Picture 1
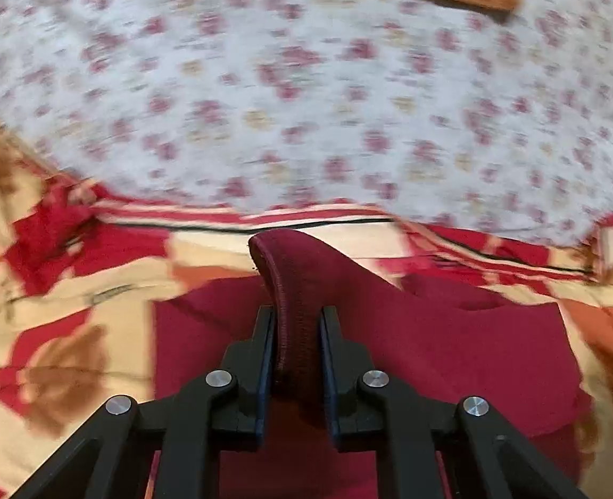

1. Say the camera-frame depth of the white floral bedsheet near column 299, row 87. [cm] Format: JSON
{"result_cm": 32.8}
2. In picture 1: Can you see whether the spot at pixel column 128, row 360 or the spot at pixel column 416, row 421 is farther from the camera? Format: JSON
{"result": "spot at pixel column 128, row 360"}
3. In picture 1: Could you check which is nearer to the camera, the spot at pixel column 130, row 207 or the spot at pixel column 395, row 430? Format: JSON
{"result": "spot at pixel column 395, row 430"}
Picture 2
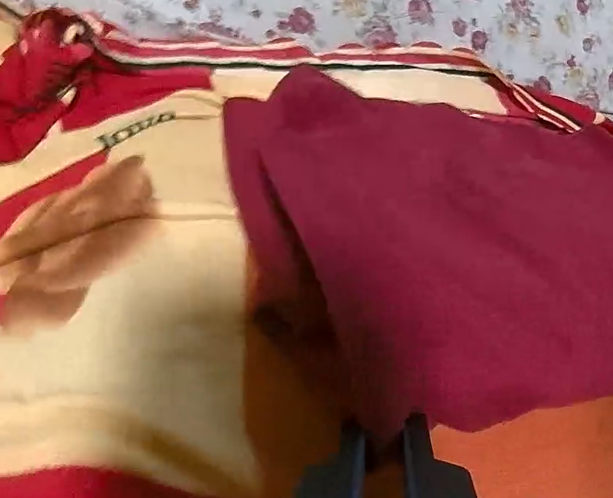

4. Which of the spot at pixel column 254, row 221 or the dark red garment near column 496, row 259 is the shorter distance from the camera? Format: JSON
{"result": "dark red garment near column 496, row 259"}
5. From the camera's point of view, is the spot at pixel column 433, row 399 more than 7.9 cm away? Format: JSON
{"result": true}
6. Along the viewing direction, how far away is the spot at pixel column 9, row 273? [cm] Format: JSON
{"result_cm": 19.5}
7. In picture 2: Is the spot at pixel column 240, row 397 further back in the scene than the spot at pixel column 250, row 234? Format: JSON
{"result": false}
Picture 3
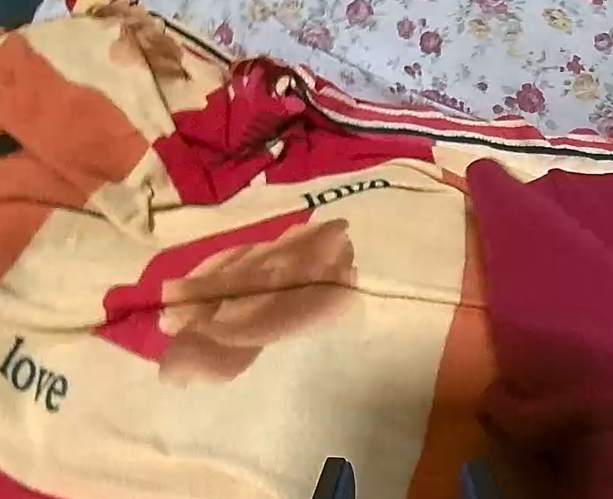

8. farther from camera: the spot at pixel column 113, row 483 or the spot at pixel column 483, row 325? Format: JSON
{"result": "spot at pixel column 483, row 325"}
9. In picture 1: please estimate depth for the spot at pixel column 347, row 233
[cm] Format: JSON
{"result_cm": 37.2}
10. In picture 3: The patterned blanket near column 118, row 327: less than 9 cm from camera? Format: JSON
{"result": false}
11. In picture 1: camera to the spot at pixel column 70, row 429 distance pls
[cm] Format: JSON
{"result_cm": 17.4}
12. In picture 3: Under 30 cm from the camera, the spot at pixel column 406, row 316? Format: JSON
{"result": true}
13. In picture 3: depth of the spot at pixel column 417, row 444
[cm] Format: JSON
{"result_cm": 15.0}
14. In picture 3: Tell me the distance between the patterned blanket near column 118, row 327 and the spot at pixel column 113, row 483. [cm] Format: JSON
{"result_cm": 9.2}
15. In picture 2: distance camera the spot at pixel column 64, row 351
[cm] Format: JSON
{"result_cm": 16.4}
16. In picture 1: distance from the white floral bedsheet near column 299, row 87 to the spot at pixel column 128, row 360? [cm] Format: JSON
{"result_cm": 31.9}
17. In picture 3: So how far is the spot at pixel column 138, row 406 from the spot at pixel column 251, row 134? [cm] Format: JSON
{"result_cm": 23.0}
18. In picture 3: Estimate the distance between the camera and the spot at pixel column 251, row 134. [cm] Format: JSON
{"result_cm": 35.5}
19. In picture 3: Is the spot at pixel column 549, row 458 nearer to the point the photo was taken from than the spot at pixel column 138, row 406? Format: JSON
{"result": true}
